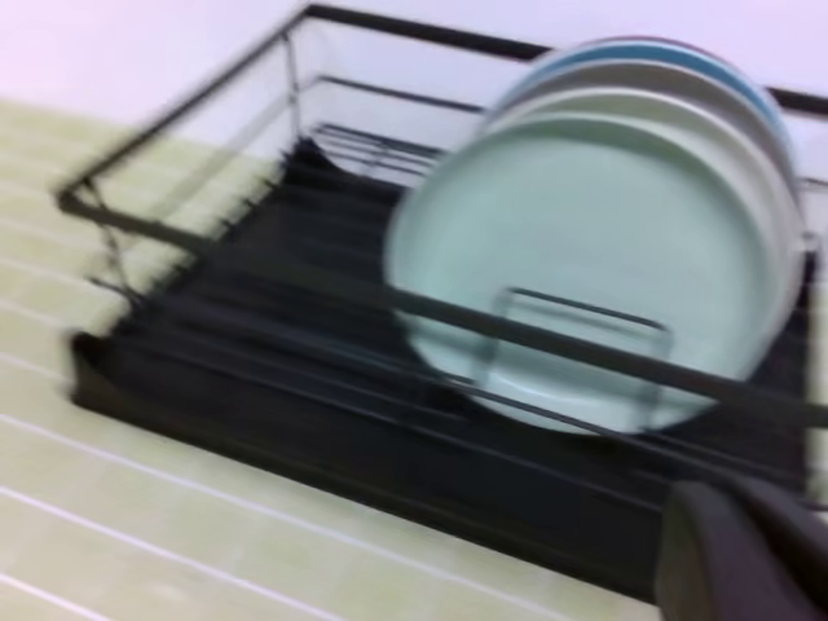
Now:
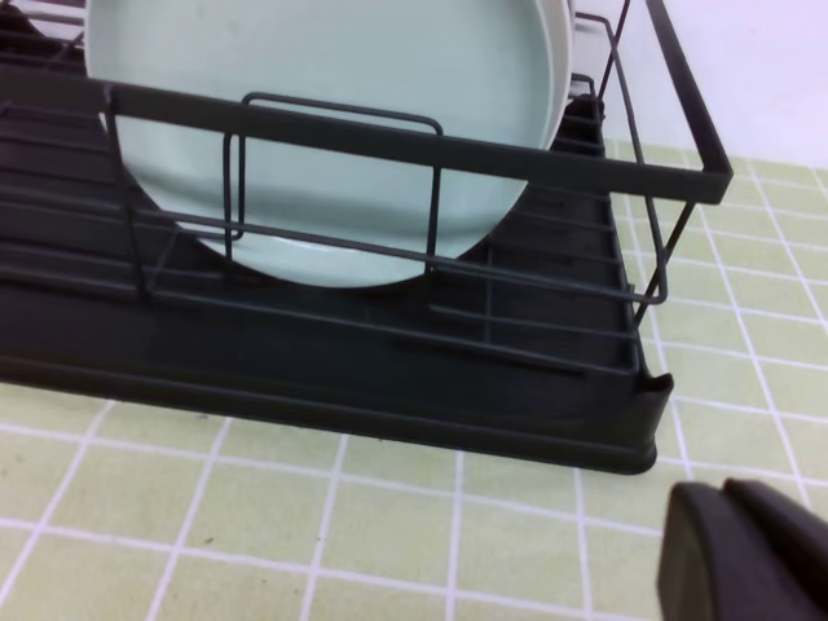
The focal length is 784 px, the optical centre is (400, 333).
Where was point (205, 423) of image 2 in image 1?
[443, 543]
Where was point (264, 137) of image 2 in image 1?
[523, 346]
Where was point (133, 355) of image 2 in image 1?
[393, 476]
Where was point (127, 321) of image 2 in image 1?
[389, 444]
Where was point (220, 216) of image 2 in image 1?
[467, 361]
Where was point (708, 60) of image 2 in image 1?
out of view
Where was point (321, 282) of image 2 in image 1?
[544, 427]
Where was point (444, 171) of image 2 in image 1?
[664, 349]
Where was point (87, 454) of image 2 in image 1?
[356, 557]
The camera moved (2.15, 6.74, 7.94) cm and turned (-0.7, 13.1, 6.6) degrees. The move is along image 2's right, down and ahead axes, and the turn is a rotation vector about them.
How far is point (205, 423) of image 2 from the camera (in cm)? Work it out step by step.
Match in image 1: (443, 543)
Lens distortion: small
Without the rotation = (443, 543) rotated by (0.7, -13.1, -6.6) degrees = (287, 539)
Disparity in y = 539 − 423 = 116 px
Pixels from centre = 539 − 333 = 206 px
Depth = (focal length × move down − pixels from centre × move ahead) ÷ disparity = (784 × 6.74 − 206 × 7.94) ÷ 116 = (5284.16 − 1635.64) ÷ 116 = 3648.52 ÷ 116 = 31.5 cm
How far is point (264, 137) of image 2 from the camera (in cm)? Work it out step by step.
Match in image 1: (523, 346)
Lens distortion: small
Without the rotation = (523, 346) rotated by (0.7, -13.1, -6.6) degrees = (343, 333)
Disparity in y = 333 − 137 = 196 px
Pixels from centre = 333 − 333 = 0 px
Depth = (focal length × move down − pixels from centre × move ahead) ÷ disparity = (784 × 6.74 − 0 × 7.94) ÷ 196 = (5284.16 − 0) ÷ 196 = 5284.16 ÷ 196 = 27.0 cm
